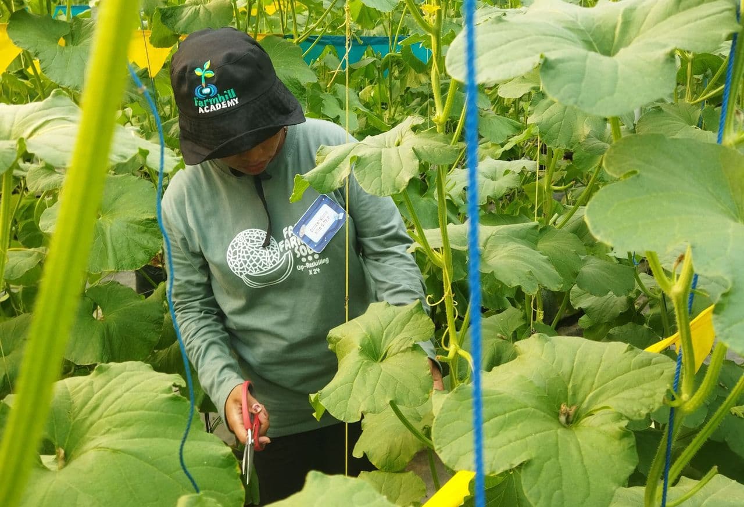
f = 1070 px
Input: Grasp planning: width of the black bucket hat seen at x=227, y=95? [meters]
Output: 0.29 meters
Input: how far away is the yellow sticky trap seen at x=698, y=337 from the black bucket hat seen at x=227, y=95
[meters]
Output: 1.14 meters
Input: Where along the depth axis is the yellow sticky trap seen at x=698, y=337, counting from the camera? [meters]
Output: 1.86 meters
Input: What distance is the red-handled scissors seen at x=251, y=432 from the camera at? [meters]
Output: 2.31 meters
